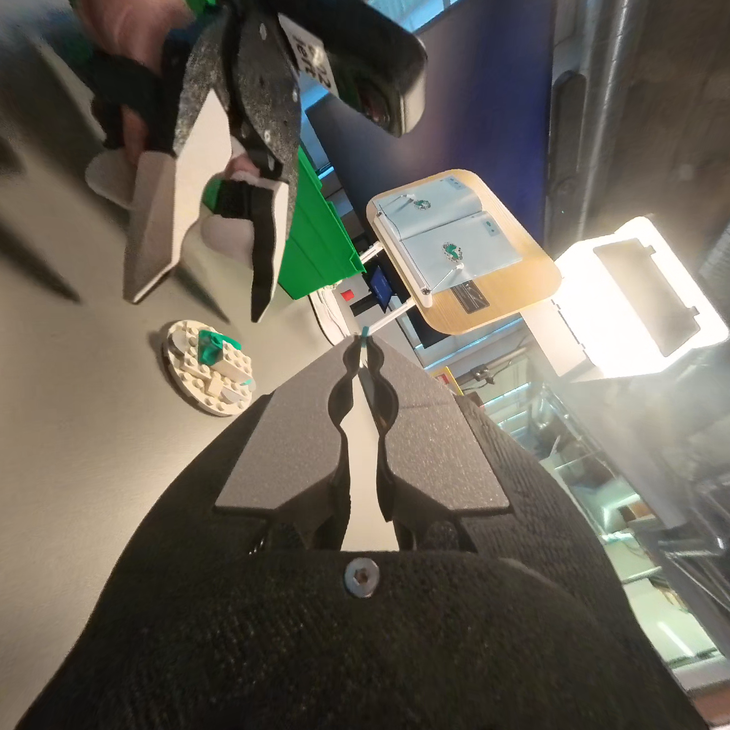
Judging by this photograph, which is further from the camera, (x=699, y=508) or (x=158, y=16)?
(x=699, y=508)

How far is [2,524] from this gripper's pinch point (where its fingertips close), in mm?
132

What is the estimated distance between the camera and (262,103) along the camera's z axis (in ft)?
0.543

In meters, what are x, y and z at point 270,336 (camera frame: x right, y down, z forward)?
(-0.089, -0.027, 0.289)

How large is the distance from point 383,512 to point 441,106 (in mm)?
1546

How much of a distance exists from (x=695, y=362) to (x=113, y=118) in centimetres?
368.3

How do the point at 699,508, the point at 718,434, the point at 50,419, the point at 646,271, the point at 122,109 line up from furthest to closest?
1. the point at 699,508
2. the point at 718,434
3. the point at 646,271
4. the point at 122,109
5. the point at 50,419

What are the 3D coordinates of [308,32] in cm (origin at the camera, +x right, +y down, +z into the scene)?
(-2.8, -16.4, 15.1)

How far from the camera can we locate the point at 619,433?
4177mm

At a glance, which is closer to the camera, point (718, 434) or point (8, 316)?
point (8, 316)

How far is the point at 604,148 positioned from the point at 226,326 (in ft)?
11.009

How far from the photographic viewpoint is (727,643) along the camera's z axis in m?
3.593

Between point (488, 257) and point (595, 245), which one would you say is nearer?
point (595, 245)

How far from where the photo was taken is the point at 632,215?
9.310 ft

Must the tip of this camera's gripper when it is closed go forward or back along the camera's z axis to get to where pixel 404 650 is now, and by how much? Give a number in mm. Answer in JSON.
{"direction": "back", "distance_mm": 111}

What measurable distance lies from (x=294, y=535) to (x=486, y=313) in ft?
1.568

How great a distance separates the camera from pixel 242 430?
8.3 cm

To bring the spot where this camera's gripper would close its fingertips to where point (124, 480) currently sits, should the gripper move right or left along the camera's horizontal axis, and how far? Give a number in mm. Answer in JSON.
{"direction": "left", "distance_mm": 88}

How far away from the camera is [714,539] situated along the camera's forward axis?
3.317 m

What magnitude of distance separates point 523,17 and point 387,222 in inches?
50.17

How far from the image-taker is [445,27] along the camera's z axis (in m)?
1.070

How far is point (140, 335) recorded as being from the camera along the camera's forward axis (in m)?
0.151

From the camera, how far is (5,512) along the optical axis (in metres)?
0.082

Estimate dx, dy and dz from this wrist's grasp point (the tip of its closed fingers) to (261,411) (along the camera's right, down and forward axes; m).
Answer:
(-0.030, 0.027, -0.063)

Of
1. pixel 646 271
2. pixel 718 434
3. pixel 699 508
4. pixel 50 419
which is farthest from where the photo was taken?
pixel 699 508

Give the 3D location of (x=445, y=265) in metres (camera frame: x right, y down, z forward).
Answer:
(0.136, -0.168, 0.516)

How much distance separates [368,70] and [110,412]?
0.192 metres
